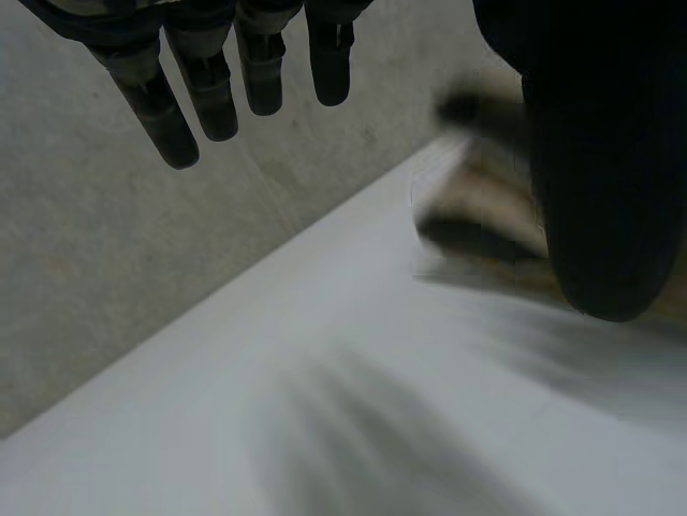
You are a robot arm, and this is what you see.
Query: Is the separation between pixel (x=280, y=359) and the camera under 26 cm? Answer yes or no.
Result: No.
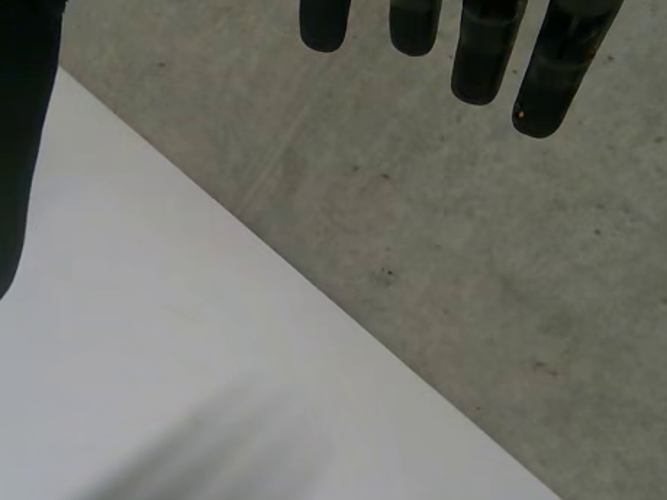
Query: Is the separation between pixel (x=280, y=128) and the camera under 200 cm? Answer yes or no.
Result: Yes.
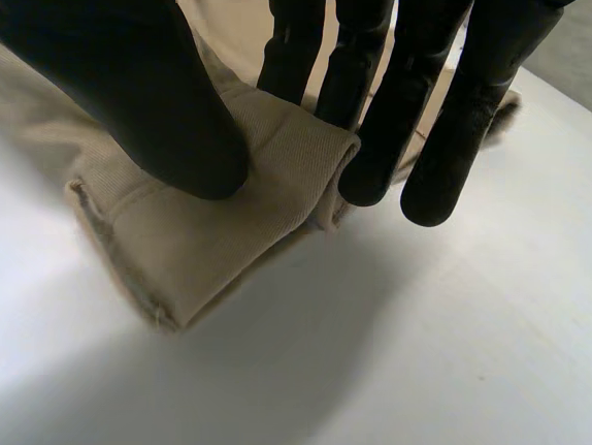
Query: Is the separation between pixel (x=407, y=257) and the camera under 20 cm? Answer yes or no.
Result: No.
